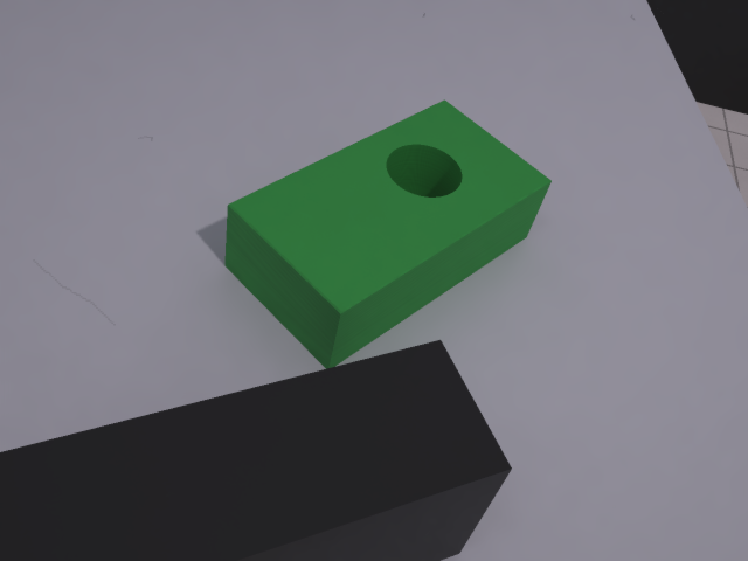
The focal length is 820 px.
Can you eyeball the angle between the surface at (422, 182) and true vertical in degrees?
approximately 0 degrees

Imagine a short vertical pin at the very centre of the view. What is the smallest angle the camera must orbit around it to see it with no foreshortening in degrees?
approximately 48 degrees

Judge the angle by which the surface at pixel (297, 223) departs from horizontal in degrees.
approximately 0 degrees

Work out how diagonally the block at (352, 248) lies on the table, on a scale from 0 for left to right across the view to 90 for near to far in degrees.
approximately 43 degrees

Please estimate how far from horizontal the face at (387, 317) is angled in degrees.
approximately 90 degrees

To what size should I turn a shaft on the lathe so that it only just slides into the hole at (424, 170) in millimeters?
approximately 27mm

